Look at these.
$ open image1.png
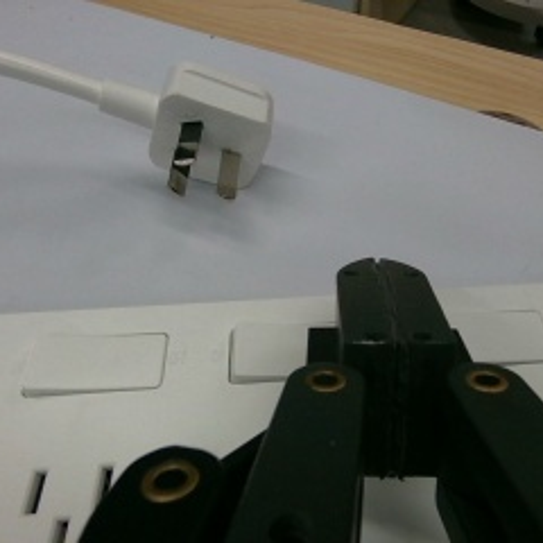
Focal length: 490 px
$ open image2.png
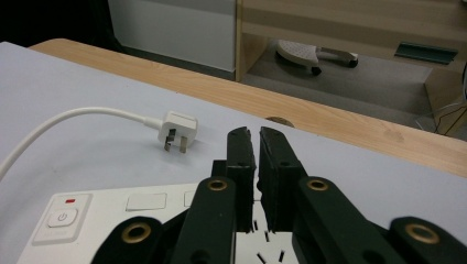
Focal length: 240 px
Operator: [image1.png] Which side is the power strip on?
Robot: left
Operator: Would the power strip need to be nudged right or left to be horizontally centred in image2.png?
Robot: right
